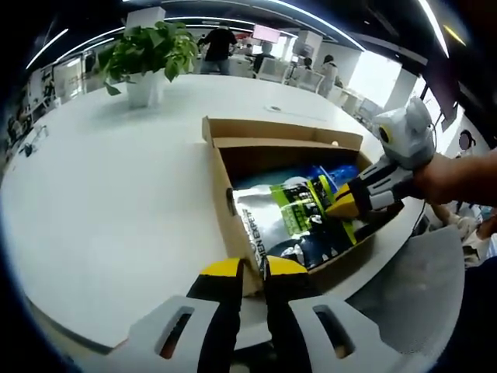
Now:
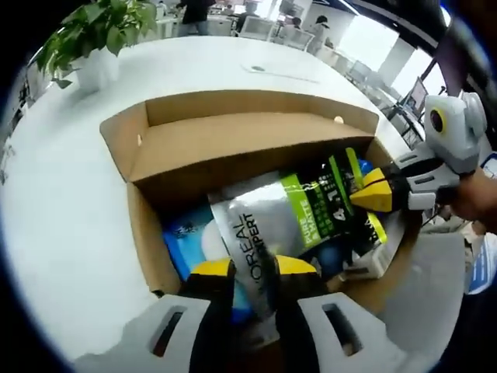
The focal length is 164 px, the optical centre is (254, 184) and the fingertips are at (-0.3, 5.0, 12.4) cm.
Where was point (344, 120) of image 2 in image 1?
[338, 143]
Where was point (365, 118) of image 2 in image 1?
[353, 139]
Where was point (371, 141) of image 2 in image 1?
[357, 154]
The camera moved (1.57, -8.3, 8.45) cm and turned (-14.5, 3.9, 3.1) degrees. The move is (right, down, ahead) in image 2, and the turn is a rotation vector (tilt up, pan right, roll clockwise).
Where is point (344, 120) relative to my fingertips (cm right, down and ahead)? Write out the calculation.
Match in image 1: (338, 143)
Lens distortion: too large to triangulate
Estimated depth ~ 23.7 cm
Right of the camera ~ 15.5 cm
Down from the camera ~ -11.2 cm
Offset = (right, down, depth) - fingertips = (15.5, -11.2, 23.7) - (-0.3, 5.0, 12.4) = (15.8, -16.2, 11.3) cm
Between the fingers? no
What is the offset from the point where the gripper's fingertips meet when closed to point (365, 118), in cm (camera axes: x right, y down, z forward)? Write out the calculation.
Match in image 1: (353, 139)
Lens distortion: too large to triangulate
Estimated depth ~ 20.4 cm
Right of the camera ~ 17.8 cm
Down from the camera ~ -10.7 cm
Offset = (right, down, depth) - fingertips = (17.8, -10.7, 20.4) - (-0.3, 5.0, 12.4) = (18.1, -15.7, 8.0) cm
Between the fingers? no
